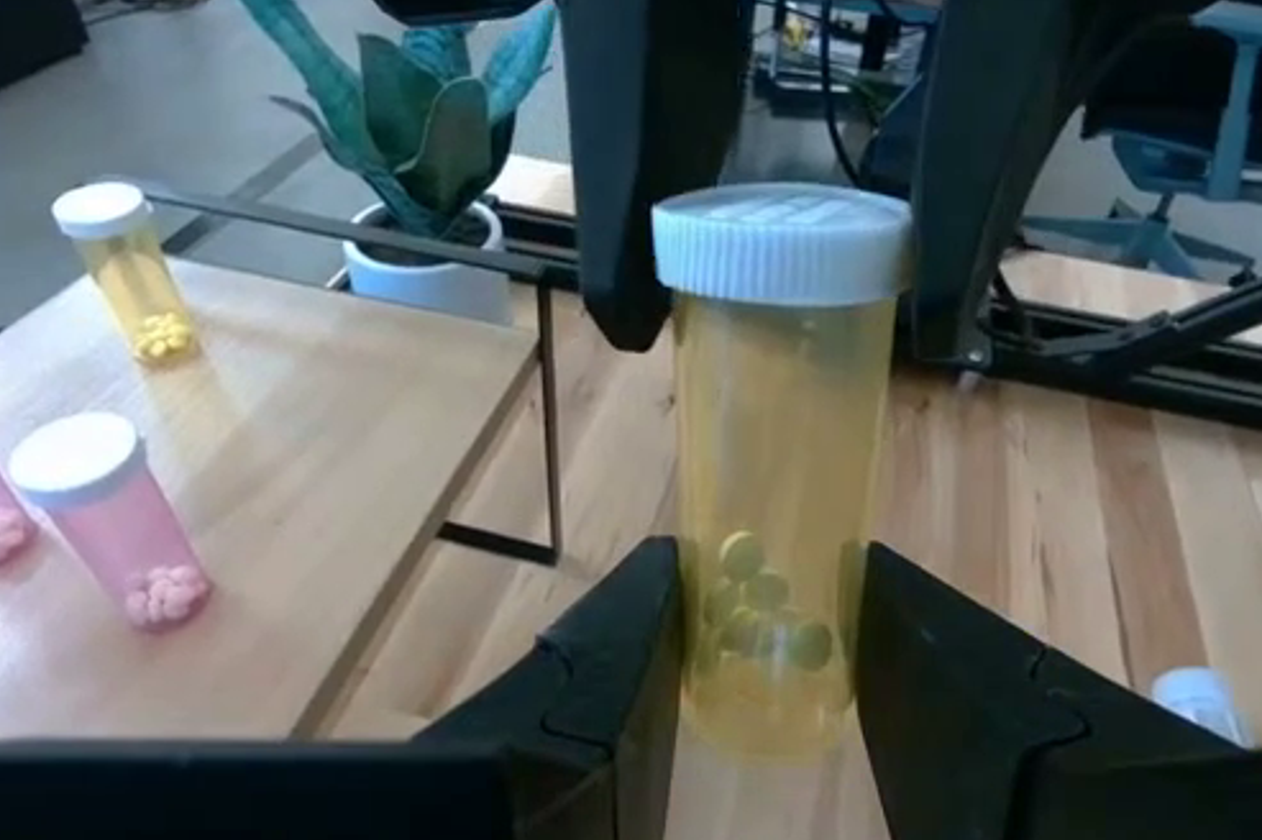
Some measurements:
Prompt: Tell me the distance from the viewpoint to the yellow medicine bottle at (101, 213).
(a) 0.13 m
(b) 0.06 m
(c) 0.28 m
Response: c

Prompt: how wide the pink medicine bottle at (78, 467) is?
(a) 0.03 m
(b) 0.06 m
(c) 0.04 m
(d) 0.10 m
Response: a

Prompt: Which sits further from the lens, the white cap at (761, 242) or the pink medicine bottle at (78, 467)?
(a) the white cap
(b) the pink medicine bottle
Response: b

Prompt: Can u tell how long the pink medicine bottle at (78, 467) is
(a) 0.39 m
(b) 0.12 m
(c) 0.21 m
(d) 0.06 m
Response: d

